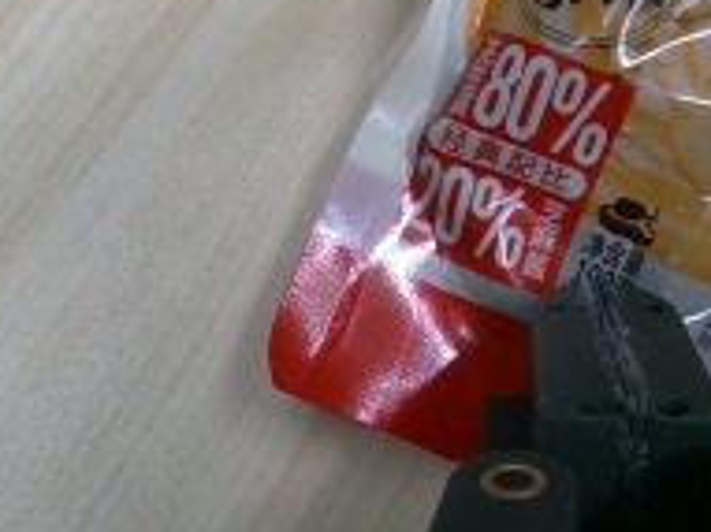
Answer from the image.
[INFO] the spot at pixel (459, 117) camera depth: 11.0 cm
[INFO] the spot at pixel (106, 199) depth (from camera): 12.2 cm
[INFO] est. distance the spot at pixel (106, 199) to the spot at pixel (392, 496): 5.8 cm
